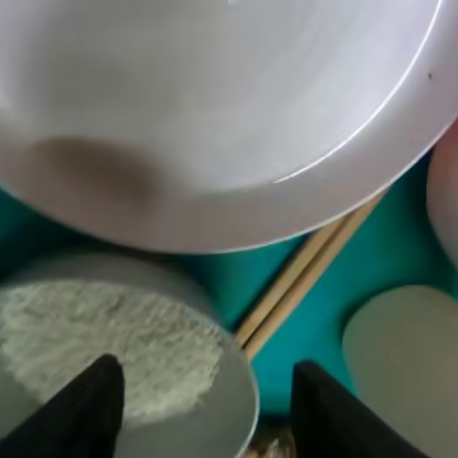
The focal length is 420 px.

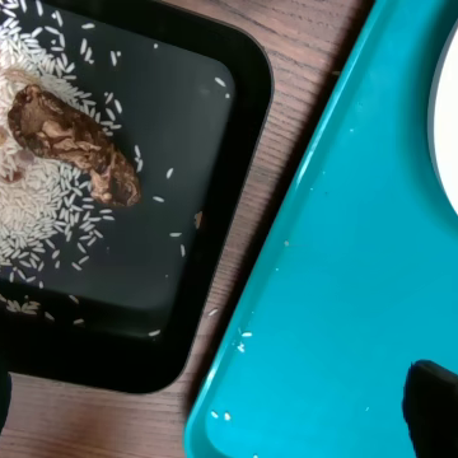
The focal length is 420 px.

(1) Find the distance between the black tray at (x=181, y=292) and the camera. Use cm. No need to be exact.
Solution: Approx. 24 centimetres.
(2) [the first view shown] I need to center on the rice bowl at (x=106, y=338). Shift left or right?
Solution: Left.
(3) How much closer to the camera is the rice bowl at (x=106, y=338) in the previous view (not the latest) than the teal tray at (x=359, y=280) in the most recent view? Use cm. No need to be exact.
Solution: 6 centimetres.
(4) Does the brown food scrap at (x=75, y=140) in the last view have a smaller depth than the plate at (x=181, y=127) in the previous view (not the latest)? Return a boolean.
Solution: False
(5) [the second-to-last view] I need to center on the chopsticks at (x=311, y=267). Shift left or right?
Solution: Right.
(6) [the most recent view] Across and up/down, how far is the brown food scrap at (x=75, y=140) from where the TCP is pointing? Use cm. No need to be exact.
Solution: Left: 6 centimetres, then up: 3 centimetres.
